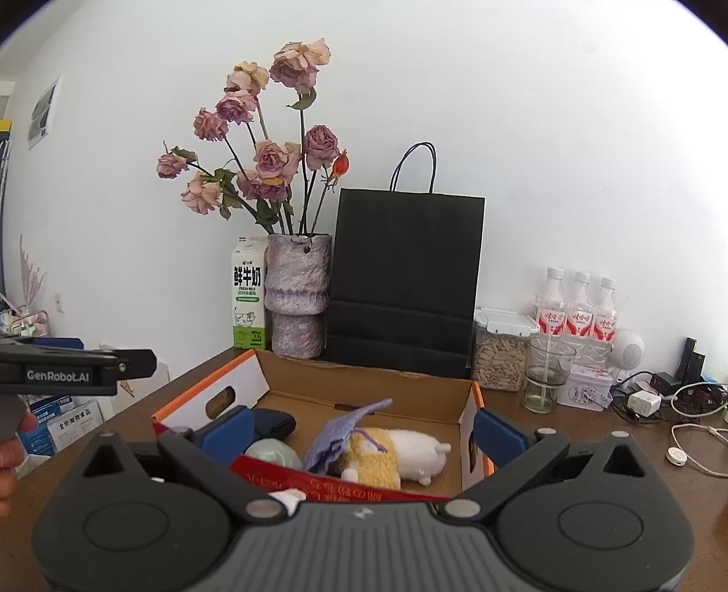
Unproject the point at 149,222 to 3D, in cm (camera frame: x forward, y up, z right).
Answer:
(80.7, 31.1, -62.6)

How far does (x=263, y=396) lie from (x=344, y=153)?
38.2cm

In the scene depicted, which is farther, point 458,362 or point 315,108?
point 315,108

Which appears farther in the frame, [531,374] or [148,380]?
[148,380]

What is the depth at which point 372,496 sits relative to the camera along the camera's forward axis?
0.241 m

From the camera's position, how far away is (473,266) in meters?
0.513

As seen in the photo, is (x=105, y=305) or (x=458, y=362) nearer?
(x=458, y=362)

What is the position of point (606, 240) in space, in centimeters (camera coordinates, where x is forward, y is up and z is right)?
(53.7, 17.8, 48.9)

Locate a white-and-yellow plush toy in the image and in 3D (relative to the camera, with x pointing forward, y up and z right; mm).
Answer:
(401,458), at (316, -127, 36)

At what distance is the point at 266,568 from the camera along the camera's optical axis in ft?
0.130

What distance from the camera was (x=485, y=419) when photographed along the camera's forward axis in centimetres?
11.8

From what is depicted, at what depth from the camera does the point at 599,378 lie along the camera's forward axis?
0.480 metres

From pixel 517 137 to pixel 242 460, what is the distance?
27.11 inches

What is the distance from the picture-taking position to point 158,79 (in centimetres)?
67.8

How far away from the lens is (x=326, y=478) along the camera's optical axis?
9.66 inches

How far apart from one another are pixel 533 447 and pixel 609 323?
627 mm

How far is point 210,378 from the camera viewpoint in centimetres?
38.9

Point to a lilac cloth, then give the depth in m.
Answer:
[344,433], 0.299 m

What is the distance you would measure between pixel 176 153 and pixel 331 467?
24.26 inches
